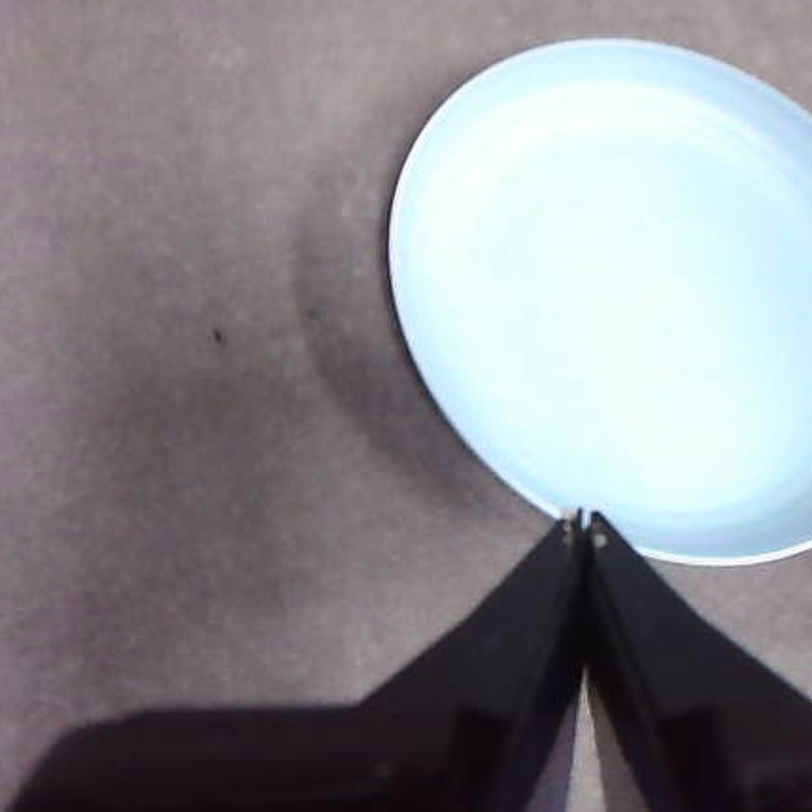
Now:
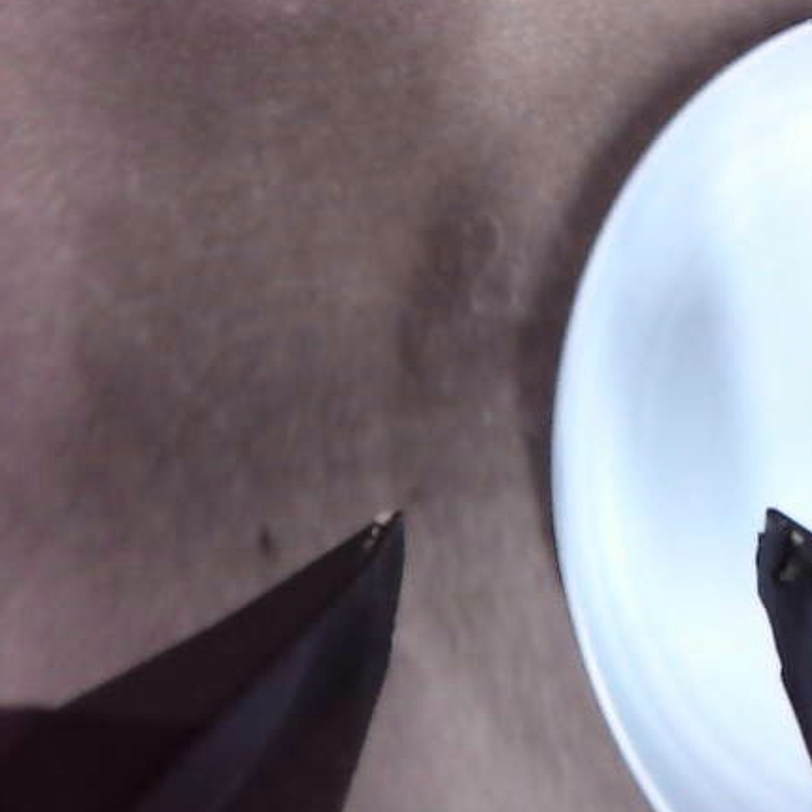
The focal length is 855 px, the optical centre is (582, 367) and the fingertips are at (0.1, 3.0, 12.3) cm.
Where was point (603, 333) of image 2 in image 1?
[426, 224]
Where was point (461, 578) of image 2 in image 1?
[344, 358]
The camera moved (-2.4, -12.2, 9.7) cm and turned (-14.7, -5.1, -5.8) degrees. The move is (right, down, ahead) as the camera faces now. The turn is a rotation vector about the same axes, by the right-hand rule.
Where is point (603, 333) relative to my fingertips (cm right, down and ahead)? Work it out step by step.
In image 1: (426, 224)
Lens distortion: small
Corrected for the turn = (426, 224) rotated by (14.7, 5.1, 5.8) degrees = (522, -26)
Disparity in y = -26 - 333 = -359 px
Pixels from centre = -26 - 367 = -393 px
Depth = (focal length · move down - pixels from centre · move ahead) / disparity = (855 · (-12.2) - (-393) · 9.7) / (-359) = (-10431 - (-3812.1)) / (-359) = -6618.9 / (-359) = 18.4 cm
Right of the camera = (x - centre x) · depth / focal length = (603 - 582) · 18.4 / 855 = 0.5 cm
Down from the camera = (y - centre y) · depth / focal length = (333 - 367) · 18.4 / 855 = -0.7 cm
Offset = (right, down, depth) - fingertips = (0.5, -0.7, 18.4) - (0.1, 3.0, 12.3) = (0.4, -3.7, 6.1) cm
If I closed now, would that point be between the fingertips? no
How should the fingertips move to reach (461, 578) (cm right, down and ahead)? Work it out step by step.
In image 1: (344, 358)
Lens distortion: small
Corrected for the turn = (344, 358) rotated by (14.7, 5.1, 5.8) degrees = (430, 115)
Disparity in y = 115 - 578 = -463 px
Pixels from centre = 115 - 367 = -252 px
Depth = (focal length · move down - pixels from centre · move ahead) / disparity = (855 · (-12.2) - (-252) · 9.7) / (-463) = (-10431 - (-2444.4)) / (-463) = -7986.6 / (-463) = 17.2 cm
Right of the camera = (x - centre x) · depth / focal length = (461 - 582) · 17.2 / 855 = -2.4 cm
Down from the camera = (y - centre y) · depth / focal length = (578 - 367) · 17.2 / 855 = 4.2 cm
Offset = (right, down, depth) - fingertips = (-2.4, 4.2, 17.2) - (0.1, 3.0, 12.3) = (-2.5, 1.2, 4.9) cm
If I closed now, would that point be between the fingertips? no
